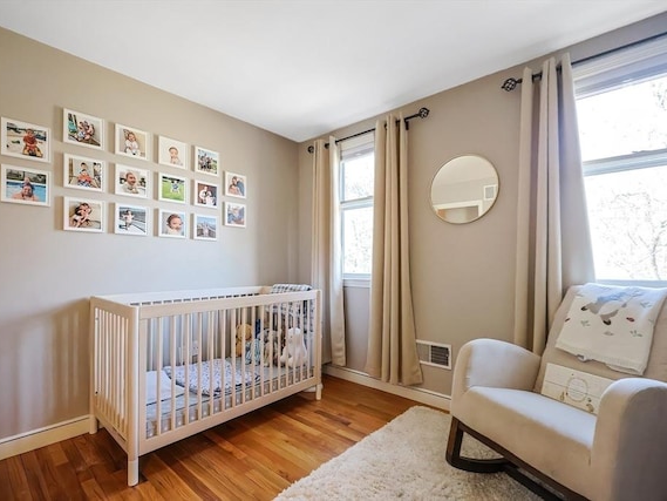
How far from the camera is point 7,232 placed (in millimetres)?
1774

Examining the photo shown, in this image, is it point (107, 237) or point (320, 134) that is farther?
point (320, 134)

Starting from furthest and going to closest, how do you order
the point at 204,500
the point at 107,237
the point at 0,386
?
the point at 107,237, the point at 0,386, the point at 204,500

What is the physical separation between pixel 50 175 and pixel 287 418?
213 cm

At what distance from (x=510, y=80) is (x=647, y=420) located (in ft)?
6.44

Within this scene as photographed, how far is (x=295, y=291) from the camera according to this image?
2556 mm

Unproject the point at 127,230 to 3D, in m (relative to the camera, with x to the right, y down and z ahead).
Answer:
(-1.43, -0.14, 2.20)

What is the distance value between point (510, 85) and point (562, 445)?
2038 millimetres

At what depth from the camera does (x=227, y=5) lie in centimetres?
161

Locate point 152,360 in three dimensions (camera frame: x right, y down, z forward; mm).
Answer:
(-1271, 777, 2241)

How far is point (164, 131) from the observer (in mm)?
2404

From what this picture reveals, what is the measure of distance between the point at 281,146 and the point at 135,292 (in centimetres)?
193

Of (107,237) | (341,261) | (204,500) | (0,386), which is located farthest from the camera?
(341,261)

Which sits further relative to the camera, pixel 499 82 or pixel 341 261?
pixel 341 261

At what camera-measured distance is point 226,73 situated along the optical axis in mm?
2199

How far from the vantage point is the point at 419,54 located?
1997 millimetres

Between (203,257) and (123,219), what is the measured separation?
63 cm

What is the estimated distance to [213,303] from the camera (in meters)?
1.86

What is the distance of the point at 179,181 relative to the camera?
8.13 ft

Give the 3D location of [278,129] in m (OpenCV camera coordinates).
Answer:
(-0.54, -1.19, 3.12)

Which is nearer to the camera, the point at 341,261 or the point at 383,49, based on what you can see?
the point at 383,49

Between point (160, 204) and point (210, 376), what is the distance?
133 centimetres

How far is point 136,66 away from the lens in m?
2.12
